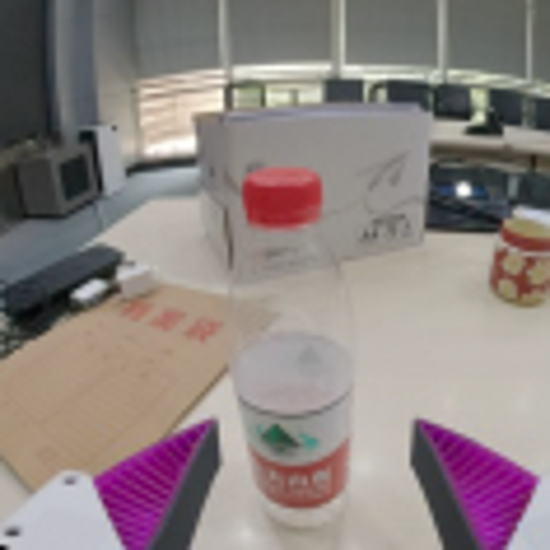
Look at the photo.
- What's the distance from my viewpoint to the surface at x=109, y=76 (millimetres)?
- 3988 mm
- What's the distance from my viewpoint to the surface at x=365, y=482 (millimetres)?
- 269 mm
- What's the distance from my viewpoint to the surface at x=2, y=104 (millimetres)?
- 2913 mm
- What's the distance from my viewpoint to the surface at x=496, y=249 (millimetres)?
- 469 mm
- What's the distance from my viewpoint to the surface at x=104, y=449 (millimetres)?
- 302 mm
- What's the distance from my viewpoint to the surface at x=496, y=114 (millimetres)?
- 4105 mm
